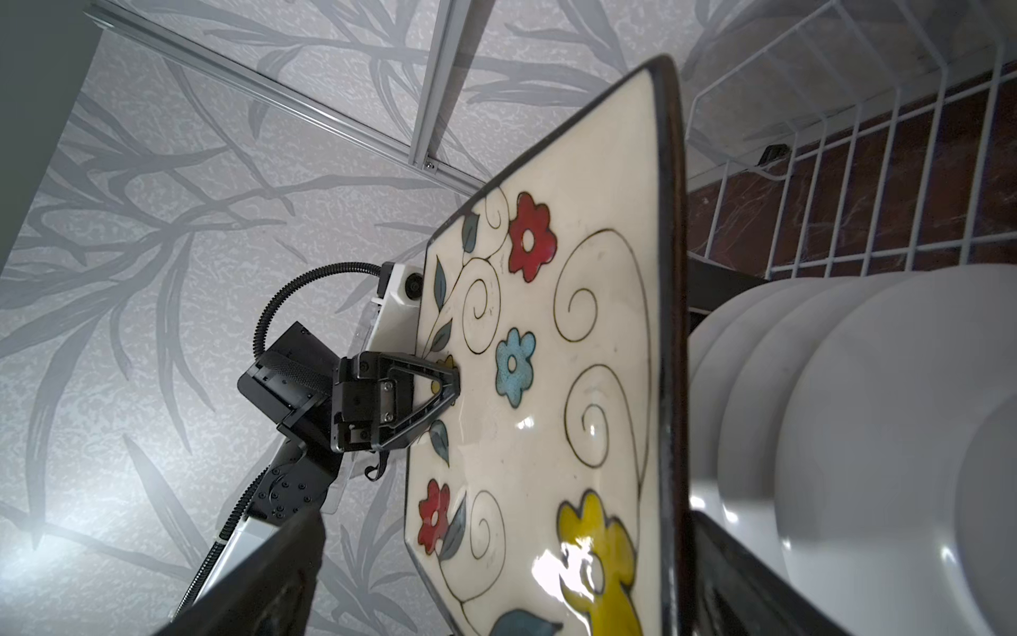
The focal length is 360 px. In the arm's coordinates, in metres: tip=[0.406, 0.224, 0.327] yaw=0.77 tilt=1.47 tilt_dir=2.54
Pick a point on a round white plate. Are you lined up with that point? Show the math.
Round white plate: pixel (909, 376)
Going straight down, the gripper lands at: (619, 552)
Offset right in the image ≈ 0.066 m
Offset up in the image ≈ 0.055 m
Image right, in the arm's axes = (cos(yaw), sin(yaw)) = (cos(0.77), sin(0.77)) = (0.718, 0.696)
Image up, in the arm's axes = (-sin(yaw), cos(yaw)) = (-0.696, 0.718)
Move = offset right × image right + offset up × image up = 0.066 × (0.718, 0.696) + 0.055 × (-0.696, 0.718) = (0.009, 0.085) m
Target = tip + move = (0.406, 0.224) + (0.009, 0.085) = (0.415, 0.309) m
Length of the move = √(0.009² + 0.085²) = 0.085 m
Lined up (within 0.02 m)? 0.085 ≥ 0.02, so no
